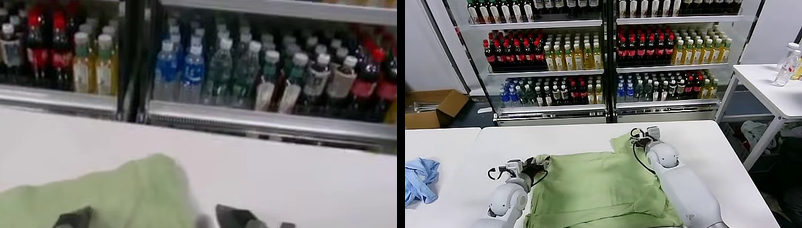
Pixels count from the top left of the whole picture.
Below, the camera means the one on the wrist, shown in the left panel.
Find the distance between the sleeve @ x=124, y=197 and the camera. 23.7 centimeters
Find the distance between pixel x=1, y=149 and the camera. 25.7 centimeters
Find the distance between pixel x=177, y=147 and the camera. 29.5 centimeters
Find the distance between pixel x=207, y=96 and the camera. 109.0 centimeters
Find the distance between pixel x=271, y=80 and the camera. 106.8 centimeters
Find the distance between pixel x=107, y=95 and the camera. 106.9 centimeters
